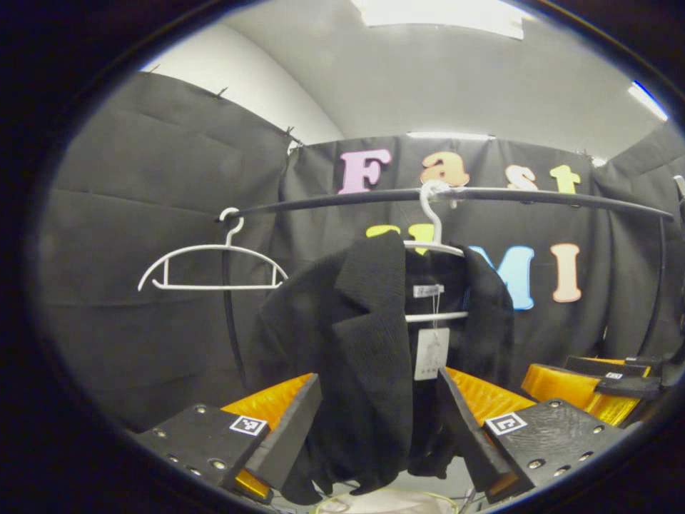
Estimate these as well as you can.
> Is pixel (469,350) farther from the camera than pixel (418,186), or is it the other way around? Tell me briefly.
Looks like pixel (418,186).
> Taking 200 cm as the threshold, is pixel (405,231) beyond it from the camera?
no
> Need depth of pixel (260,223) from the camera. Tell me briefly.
Roughly 113.2 cm from the viewpoint.
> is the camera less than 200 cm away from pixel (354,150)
yes
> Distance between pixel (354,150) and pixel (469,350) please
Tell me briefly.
123.1 cm
